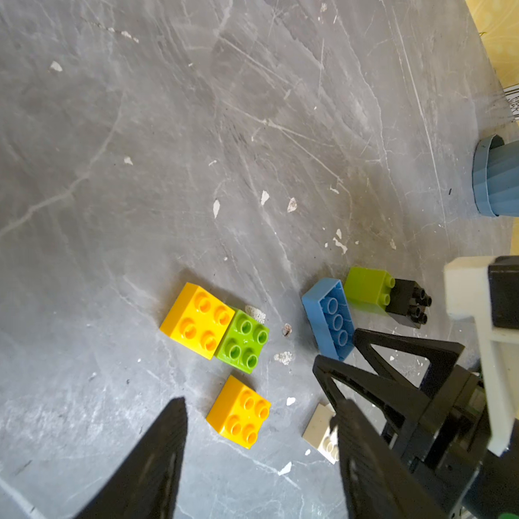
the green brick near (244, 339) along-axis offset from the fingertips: 8.6cm
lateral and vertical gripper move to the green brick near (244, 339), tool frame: left by 0.8cm / down by 4.8cm
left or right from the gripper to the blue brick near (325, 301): right
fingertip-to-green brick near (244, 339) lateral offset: left by 0.8cm
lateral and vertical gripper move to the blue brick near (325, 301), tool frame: right by 5.7cm / down by 5.4cm
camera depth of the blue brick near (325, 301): 23.8cm
